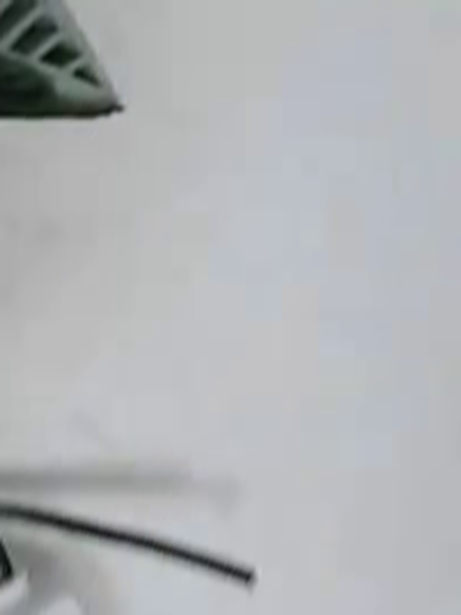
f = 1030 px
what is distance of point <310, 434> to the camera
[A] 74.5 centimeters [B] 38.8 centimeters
B
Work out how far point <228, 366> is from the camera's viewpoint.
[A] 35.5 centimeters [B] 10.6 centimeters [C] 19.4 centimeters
A
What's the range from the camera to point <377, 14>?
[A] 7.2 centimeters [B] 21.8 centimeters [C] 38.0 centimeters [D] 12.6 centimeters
C
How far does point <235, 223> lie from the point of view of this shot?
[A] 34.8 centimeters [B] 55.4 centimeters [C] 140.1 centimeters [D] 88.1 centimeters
A
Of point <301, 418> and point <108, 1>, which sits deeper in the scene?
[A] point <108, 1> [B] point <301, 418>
B
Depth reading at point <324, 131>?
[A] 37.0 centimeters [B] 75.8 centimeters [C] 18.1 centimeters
A
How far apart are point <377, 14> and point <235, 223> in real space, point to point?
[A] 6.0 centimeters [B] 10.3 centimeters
B
